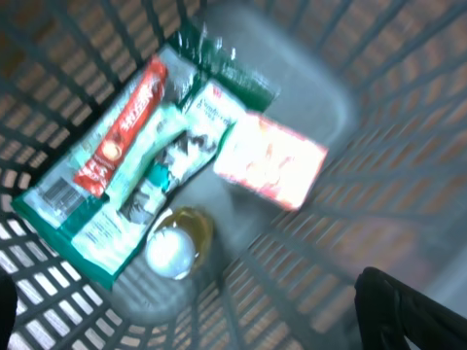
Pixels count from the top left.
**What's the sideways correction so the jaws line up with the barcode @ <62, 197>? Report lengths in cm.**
14.1 centimeters left

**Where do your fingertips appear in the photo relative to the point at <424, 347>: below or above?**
above

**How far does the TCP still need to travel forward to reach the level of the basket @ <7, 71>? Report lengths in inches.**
7.3 inches

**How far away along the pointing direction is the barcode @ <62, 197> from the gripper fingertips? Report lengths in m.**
0.226 meters

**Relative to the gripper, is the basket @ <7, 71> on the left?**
yes

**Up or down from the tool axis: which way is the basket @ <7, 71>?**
up

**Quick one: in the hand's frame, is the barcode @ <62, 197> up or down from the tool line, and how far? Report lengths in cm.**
10.0 centimeters down

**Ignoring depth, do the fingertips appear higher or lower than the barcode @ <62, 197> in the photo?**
lower

